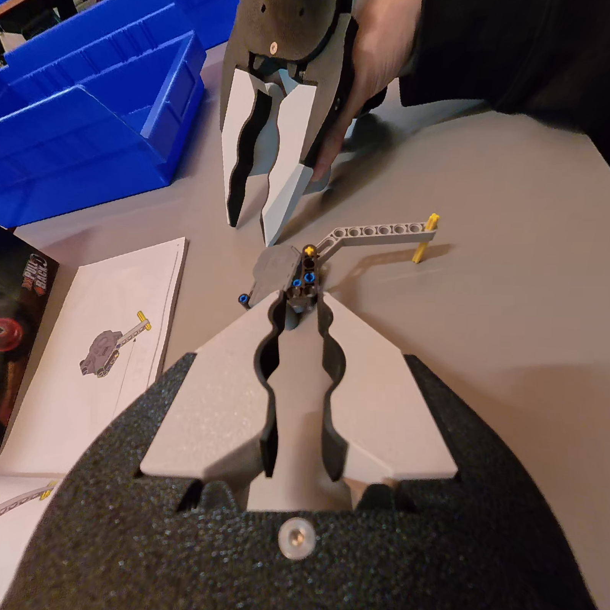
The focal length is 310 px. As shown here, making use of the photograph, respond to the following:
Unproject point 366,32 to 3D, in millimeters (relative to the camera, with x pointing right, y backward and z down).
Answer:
(36, -194, -159)

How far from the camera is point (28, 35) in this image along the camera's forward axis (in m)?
2.35

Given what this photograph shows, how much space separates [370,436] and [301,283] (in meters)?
0.10

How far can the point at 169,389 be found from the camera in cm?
8.1

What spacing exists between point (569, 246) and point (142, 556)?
223mm

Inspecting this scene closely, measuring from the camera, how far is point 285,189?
0.688 ft

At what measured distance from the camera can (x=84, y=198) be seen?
1.158ft

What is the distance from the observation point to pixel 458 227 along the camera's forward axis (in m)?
0.20

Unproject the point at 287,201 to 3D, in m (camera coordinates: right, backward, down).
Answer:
(-0.013, -0.214, -0.069)

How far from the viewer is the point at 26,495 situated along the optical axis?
15.6 cm

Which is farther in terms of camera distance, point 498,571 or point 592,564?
point 592,564

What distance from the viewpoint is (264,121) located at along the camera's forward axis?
22.9cm

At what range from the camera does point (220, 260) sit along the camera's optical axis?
0.826ft

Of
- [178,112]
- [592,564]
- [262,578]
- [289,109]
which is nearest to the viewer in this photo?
[262,578]

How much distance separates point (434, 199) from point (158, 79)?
1.342 ft

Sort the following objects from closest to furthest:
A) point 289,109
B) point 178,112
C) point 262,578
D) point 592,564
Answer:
point 262,578
point 592,564
point 289,109
point 178,112

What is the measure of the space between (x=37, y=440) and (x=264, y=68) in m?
0.30

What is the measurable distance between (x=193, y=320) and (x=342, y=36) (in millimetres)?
193

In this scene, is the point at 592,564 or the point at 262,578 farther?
the point at 592,564

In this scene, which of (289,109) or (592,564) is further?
(289,109)

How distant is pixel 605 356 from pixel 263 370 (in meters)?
0.16

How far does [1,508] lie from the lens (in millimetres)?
152

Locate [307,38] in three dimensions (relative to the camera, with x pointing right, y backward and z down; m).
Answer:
(0.001, -0.181, -0.146)
